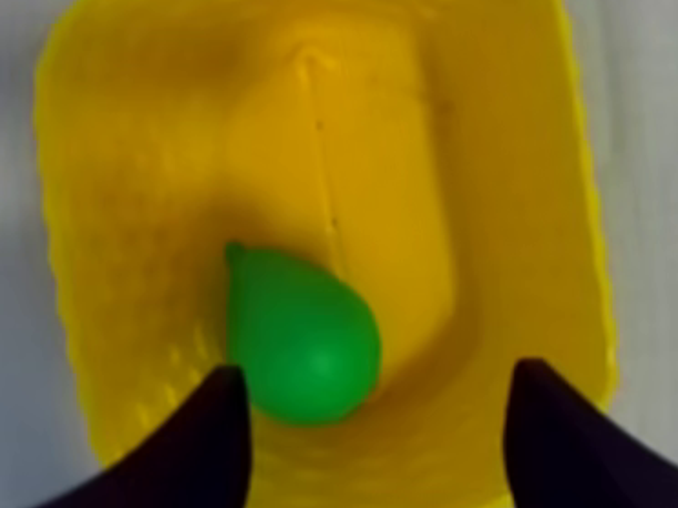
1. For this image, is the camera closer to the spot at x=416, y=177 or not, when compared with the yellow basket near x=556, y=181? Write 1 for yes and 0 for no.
0
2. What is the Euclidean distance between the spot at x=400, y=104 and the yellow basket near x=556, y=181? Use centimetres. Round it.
Roughly 11 centimetres.
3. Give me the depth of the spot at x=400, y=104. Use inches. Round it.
Roughly 13 inches.
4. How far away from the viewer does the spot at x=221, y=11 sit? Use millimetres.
Roughly 288 millimetres.
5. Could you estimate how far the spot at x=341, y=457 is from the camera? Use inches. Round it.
Roughly 12 inches.
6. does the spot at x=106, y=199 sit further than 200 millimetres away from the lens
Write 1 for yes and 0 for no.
1
